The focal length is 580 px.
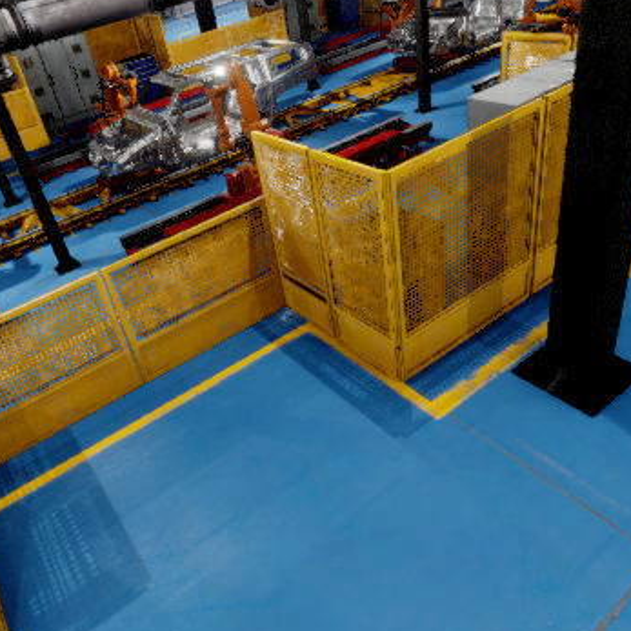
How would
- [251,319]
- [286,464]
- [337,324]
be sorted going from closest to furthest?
[286,464] → [337,324] → [251,319]

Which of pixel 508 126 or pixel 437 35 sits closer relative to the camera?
pixel 508 126

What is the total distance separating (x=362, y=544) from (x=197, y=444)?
1.90 metres

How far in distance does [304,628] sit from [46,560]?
2272mm

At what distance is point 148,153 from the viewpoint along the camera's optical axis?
34.4ft

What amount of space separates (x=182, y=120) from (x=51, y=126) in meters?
5.59

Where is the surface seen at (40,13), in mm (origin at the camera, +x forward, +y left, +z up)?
(6816, 3420, 3754)

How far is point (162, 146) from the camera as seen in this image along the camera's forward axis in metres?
10.2

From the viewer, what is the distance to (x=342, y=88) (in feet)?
45.8

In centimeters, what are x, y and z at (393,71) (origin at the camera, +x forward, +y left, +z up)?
(1454, -190, 614)

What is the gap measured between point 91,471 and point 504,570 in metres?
3.70

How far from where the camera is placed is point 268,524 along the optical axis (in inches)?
190

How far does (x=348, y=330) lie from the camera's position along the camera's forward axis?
250 inches

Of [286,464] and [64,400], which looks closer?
[286,464]

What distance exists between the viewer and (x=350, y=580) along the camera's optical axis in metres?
4.39

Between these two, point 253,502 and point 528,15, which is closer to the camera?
point 253,502

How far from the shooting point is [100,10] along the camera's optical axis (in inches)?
284

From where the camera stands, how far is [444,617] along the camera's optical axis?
13.5 feet

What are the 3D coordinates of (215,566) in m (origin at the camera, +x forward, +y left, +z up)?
(4.59, 0.80, -1.95)

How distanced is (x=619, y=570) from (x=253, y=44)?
37.4 feet

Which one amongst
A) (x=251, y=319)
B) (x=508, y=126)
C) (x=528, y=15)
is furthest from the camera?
(x=528, y=15)

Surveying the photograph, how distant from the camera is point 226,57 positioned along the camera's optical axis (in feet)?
37.7

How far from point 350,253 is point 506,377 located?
76.4 inches
